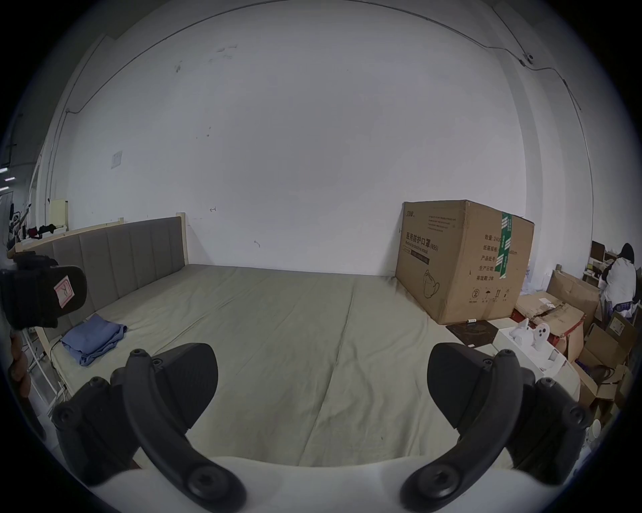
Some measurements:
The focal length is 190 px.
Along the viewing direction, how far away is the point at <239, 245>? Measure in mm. 1182 mm
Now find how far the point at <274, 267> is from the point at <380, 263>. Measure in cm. 69.3 cm
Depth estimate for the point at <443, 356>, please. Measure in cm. 7.0 cm
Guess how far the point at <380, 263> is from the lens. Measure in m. 1.201 m
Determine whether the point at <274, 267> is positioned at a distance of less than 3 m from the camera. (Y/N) Y
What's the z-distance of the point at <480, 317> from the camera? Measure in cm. 62.3 cm
